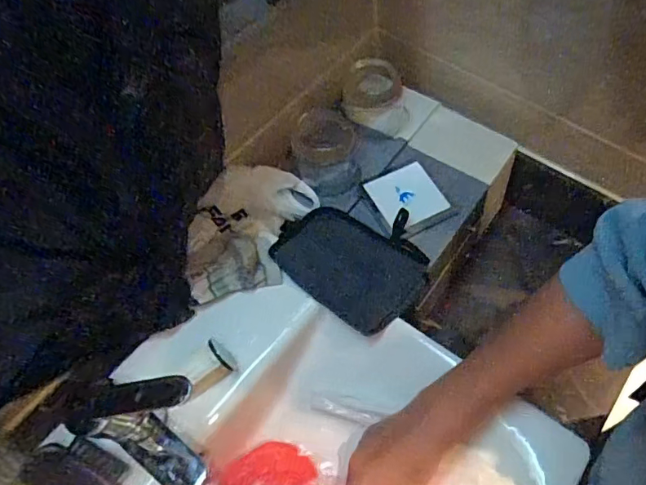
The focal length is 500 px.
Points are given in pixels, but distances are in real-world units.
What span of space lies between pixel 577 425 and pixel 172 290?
1.517 ft

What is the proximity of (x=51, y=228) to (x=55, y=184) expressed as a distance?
3.7cm

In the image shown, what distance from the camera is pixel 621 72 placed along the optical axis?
18.04 inches

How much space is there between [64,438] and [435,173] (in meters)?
0.435

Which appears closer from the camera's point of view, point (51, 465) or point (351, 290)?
point (51, 465)

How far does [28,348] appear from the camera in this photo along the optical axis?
471mm

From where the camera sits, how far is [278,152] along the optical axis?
0.569 metres

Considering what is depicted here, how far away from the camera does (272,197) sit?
1.867 feet

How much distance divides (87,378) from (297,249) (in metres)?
0.221

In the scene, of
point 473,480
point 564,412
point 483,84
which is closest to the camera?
point 473,480

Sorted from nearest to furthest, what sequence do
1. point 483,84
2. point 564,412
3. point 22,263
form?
point 22,263 < point 564,412 < point 483,84

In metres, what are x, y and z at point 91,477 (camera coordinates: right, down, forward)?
(-0.184, 0.194, 0.433)

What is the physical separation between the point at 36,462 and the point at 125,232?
0.668 feet

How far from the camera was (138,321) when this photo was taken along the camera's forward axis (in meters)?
0.504

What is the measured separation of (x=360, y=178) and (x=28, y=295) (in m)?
0.329

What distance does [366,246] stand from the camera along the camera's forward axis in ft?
1.712

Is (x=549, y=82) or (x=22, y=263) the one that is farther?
(x=549, y=82)

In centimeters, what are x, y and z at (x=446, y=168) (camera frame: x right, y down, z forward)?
(14.7, -8.5, 57.6)

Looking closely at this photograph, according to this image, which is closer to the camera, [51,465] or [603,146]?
[51,465]

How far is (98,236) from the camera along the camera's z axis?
497mm

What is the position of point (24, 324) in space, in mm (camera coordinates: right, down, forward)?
(-244, 73, 472)

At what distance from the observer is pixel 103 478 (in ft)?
1.432

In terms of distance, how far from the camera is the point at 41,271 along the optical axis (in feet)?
1.573
